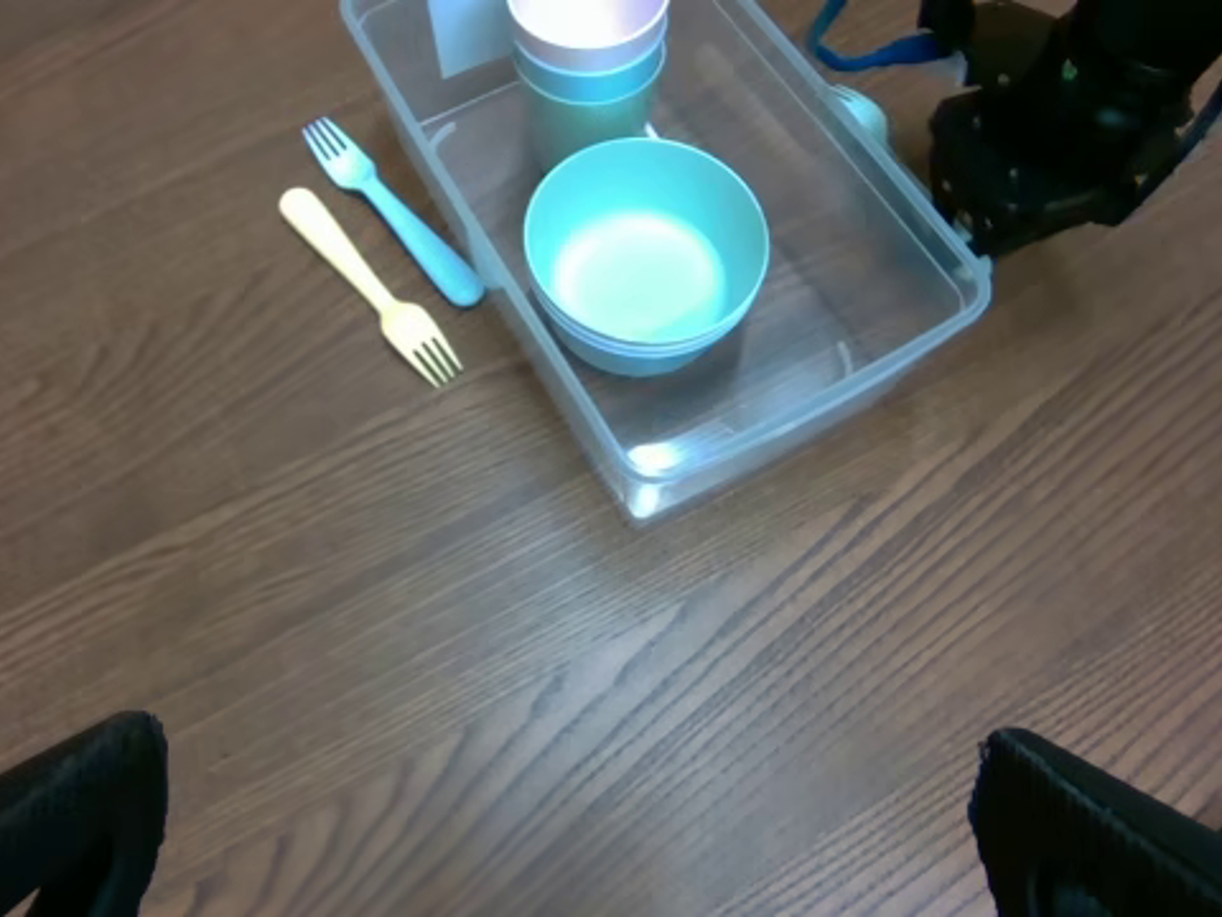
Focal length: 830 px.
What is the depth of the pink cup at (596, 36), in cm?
38.9
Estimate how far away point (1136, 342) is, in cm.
45.0
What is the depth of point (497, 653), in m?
0.40
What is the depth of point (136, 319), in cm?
46.7
